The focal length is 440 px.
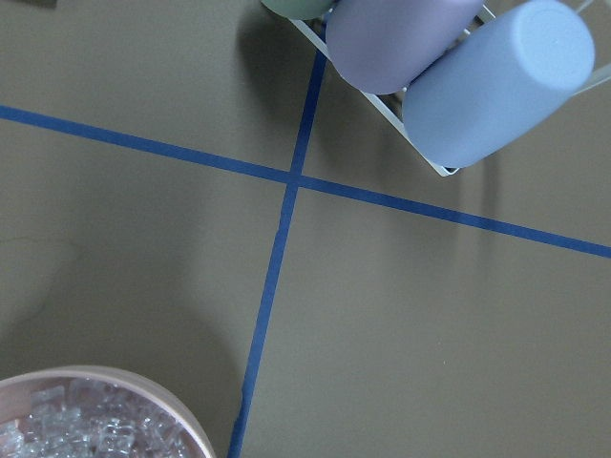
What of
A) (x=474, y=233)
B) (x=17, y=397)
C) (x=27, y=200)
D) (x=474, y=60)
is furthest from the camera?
(x=474, y=233)

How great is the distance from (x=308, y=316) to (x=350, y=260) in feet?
0.194

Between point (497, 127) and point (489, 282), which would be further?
point (489, 282)

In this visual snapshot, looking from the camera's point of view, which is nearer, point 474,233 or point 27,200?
point 27,200

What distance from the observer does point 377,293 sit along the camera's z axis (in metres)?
0.381

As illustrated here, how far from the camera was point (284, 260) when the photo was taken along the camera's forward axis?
1.219 ft

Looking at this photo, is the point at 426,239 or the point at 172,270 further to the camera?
the point at 426,239

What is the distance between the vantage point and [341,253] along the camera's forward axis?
37.8 centimetres

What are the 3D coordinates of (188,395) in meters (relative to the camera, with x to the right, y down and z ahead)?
(-0.096, 0.137, 0.361)

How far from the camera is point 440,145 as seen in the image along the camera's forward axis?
0.994 feet

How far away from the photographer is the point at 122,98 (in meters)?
0.356

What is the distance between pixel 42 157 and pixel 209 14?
0.582 ft

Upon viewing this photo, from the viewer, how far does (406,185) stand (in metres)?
0.385

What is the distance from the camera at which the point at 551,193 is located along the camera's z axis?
40.3 centimetres

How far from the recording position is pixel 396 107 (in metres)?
0.375

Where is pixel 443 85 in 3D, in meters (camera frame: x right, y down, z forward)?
(0.086, -0.089, 0.276)

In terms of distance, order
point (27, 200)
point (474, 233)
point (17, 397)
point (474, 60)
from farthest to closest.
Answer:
1. point (474, 233)
2. point (27, 200)
3. point (17, 397)
4. point (474, 60)

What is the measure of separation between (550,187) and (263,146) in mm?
262

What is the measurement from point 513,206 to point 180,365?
0.320m

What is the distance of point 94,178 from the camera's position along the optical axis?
35.3cm

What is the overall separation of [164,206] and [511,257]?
305 mm

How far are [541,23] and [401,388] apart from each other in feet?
0.963

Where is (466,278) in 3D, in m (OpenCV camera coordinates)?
(0.142, 0.045, 0.392)
